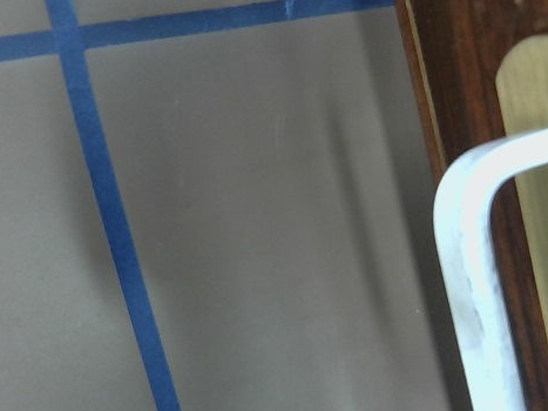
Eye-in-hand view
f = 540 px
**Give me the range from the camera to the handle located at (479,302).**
About 0.140 m.

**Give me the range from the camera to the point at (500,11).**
About 0.199 m.

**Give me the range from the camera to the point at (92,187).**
About 0.248 m.

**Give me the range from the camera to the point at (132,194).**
About 0.252 m.

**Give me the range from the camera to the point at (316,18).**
About 0.270 m.

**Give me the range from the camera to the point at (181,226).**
About 0.257 m.

